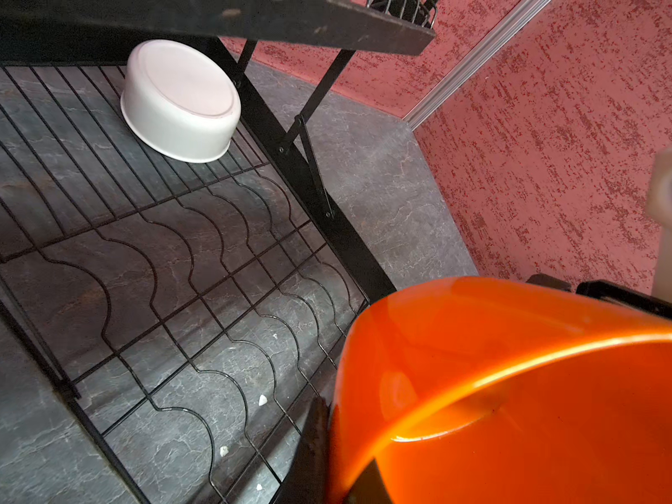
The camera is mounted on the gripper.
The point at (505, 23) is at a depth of 64.3 cm.
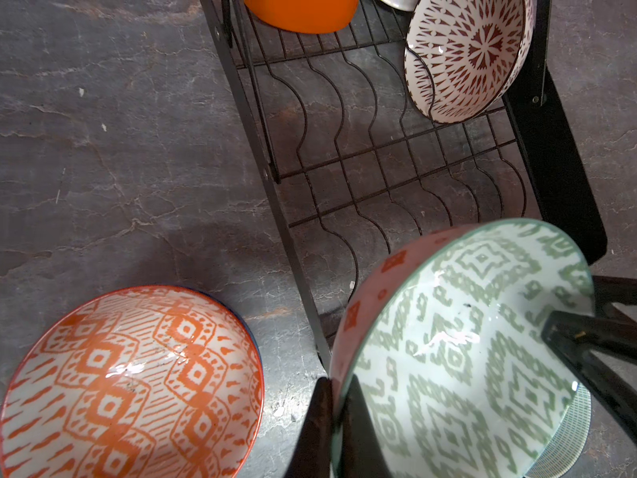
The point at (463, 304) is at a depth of 13.4 cm.
